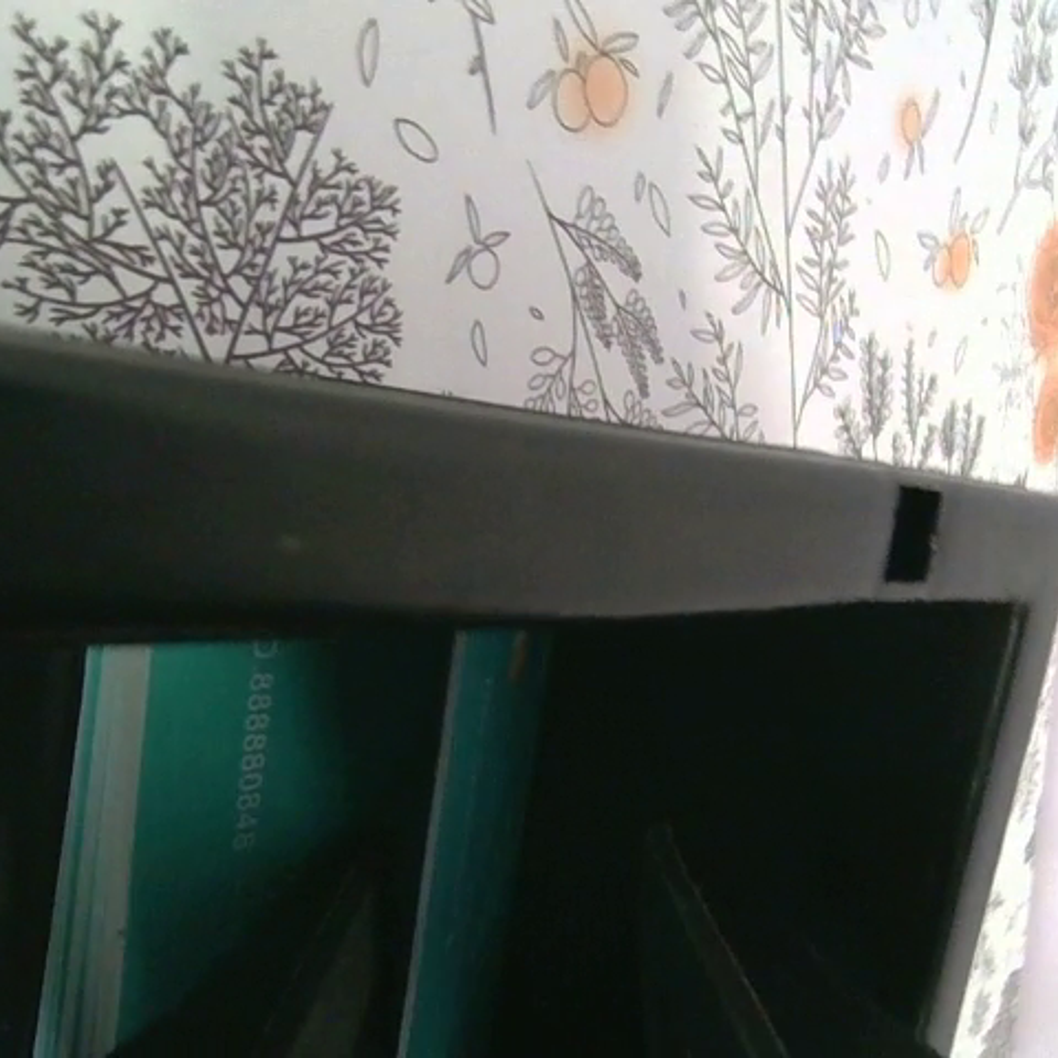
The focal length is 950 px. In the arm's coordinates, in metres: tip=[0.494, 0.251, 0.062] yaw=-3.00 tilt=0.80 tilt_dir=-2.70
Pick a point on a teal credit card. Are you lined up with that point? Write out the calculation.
Teal credit card: pixel (497, 737)
Spot straight below the gripper: (407, 801)
Offset right in the picture: about 0.015 m
Offset up in the picture: about 0.003 m
Picture right, in the arm's axes = (cos(yaw), sin(yaw)) = (cos(-3.00), sin(-3.00)) = (-0.990, -0.141)
Picture up, in the arm's axes = (-sin(yaw), cos(yaw)) = (0.141, -0.990)
Move = offset right * picture right + offset up * picture up = 0.015 * (-0.990, -0.141) + 0.003 * (0.141, -0.990) = (-0.014, -0.005) m
New position = tip + move = (0.494, 0.251) + (-0.014, -0.005) = (0.480, 0.246) m
Distance to move = sqrt((-0.014)^2 + (-0.005)^2) = 0.015 m
Lined up (within 0.02 m)? 0.015 < 0.02, so yes
